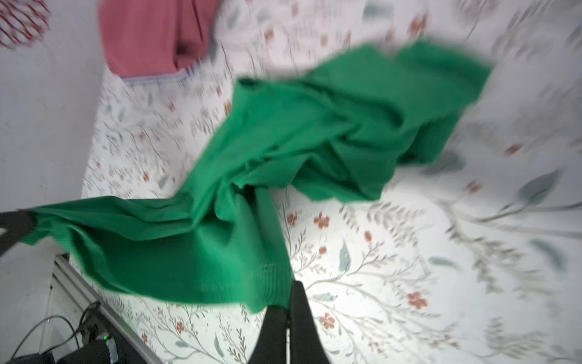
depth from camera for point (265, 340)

Around 0.061m.

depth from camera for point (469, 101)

Around 0.168m.

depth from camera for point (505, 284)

Around 0.157m.

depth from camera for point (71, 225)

Around 0.177m.

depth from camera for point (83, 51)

Around 0.470m.

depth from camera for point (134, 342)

Around 0.351m.

